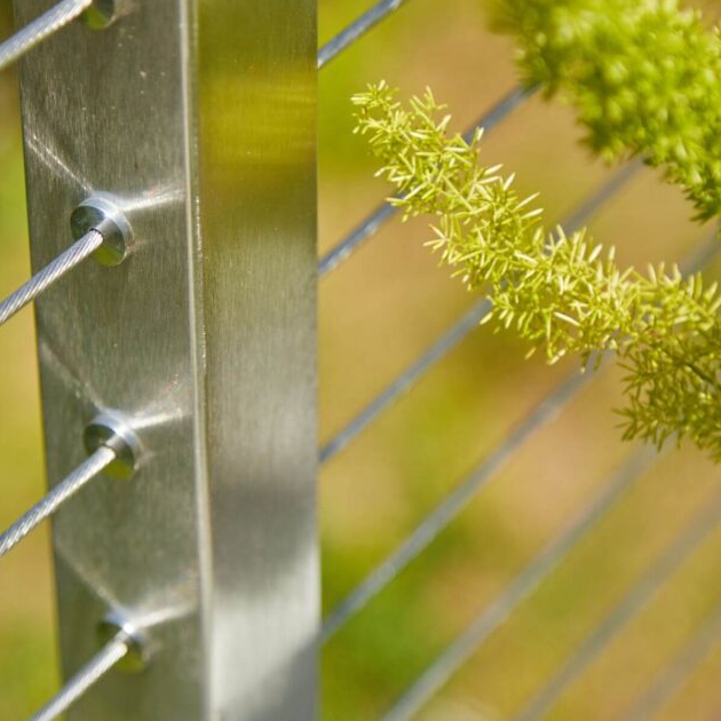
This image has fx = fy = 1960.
- Estimate, in the real 3D scene, the distance from the feathery green foliage at <553, 275> to the twisted wire strand at <460, 330>. Use cm. Answer in a sentence.
- It comes to 18.1 cm.
- Estimate the camera's range to the tensioned cable at <470, 484>. Use cm. Tell me briefly.
- 70.6 cm, roughly.
- Of the twisted wire strand at <460, 330> and the feathery green foliage at <553, 275>, which sits deeper in the scene? Answer in a sentence.
- The twisted wire strand is farther.
